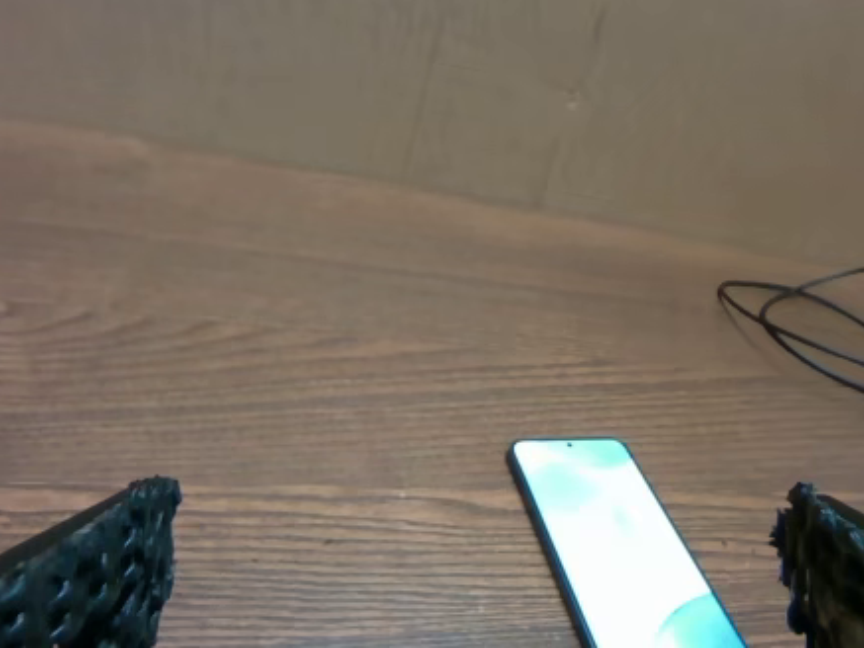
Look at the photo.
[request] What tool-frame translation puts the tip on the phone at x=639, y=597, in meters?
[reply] right 0.071 meters, down 0.180 meters and forward 0.130 meters
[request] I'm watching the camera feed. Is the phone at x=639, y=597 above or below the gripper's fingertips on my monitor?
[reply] below
